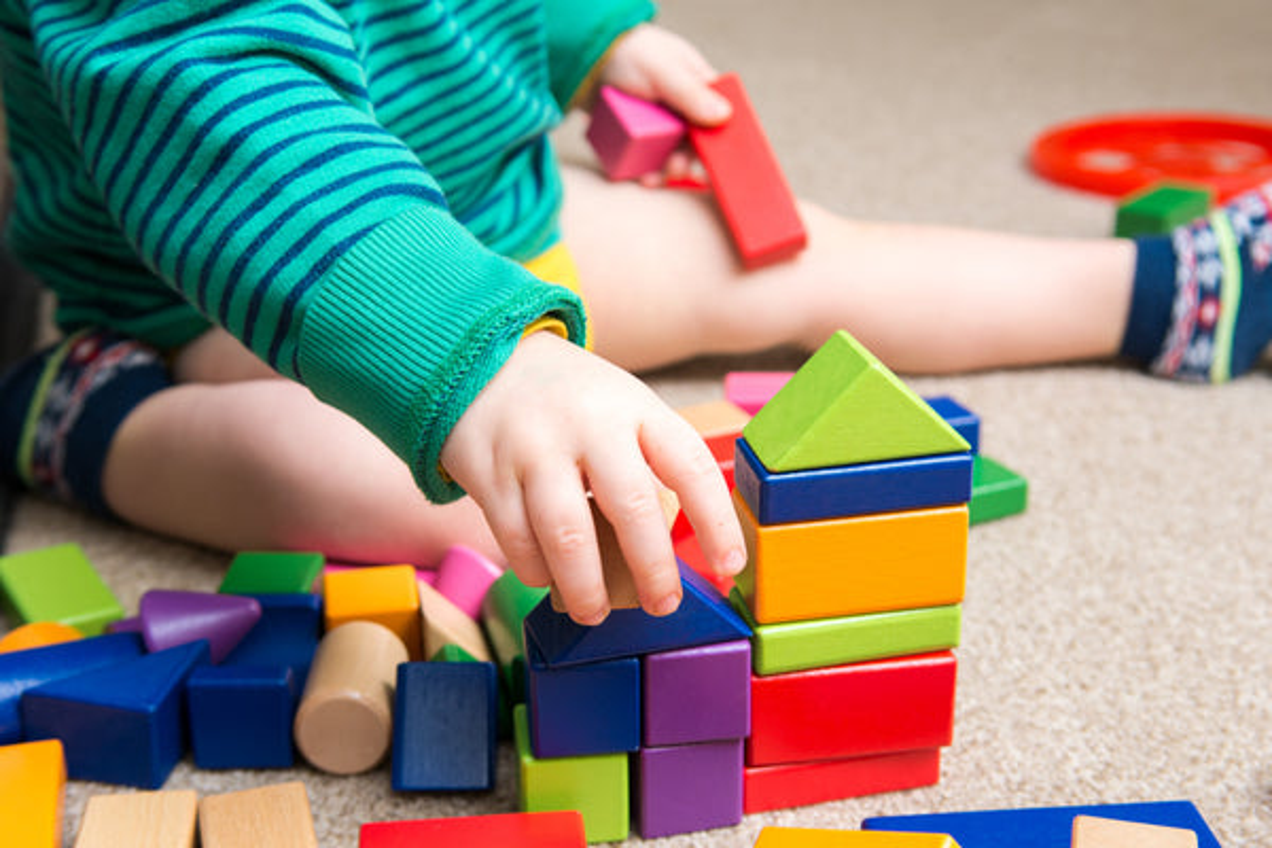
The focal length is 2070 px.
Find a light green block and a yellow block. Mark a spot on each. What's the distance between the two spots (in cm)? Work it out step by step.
Light green block: pixel (849, 637), depth: about 57.9 cm
Yellow block: pixel (853, 564), depth: about 57.0 cm
Difference in the image plane: about 2.1 cm
Depth difference = 57.9 - 57.0 = 0.9 cm
Total distance = sqrt(difference in the image plane^2 + depth difference^2) = sqrt(2.1^2 + 0.9^2) = 2.3 cm
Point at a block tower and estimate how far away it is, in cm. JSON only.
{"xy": [851, 581], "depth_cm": 57.1}
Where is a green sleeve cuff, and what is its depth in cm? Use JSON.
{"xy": [420, 333], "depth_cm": 57.4}
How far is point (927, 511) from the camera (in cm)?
56.9
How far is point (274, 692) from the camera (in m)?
0.621
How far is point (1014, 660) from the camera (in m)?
0.677
